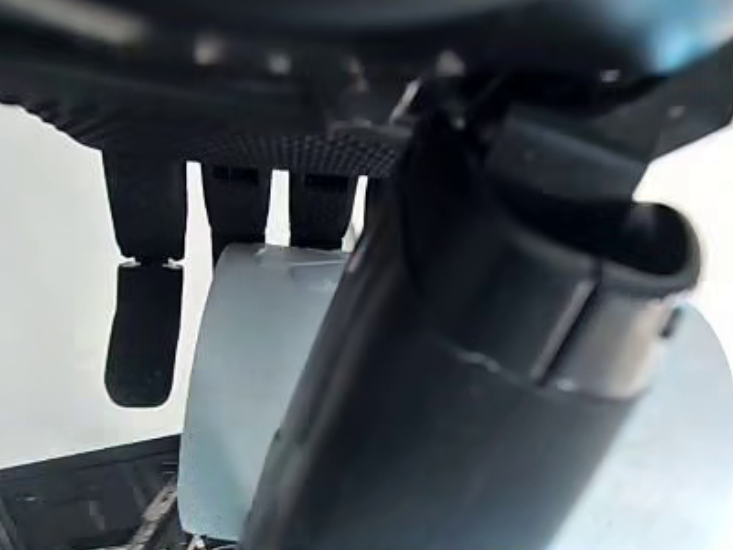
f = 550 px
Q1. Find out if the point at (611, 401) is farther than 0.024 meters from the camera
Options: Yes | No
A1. Yes

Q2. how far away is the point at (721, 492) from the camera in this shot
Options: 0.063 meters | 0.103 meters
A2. 0.103 meters

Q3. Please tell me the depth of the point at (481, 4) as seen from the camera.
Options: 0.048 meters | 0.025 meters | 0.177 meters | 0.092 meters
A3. 0.048 meters

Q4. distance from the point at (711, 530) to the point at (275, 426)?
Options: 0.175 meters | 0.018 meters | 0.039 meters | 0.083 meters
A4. 0.083 meters

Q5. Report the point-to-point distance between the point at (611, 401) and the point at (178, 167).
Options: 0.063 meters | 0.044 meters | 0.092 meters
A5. 0.092 meters

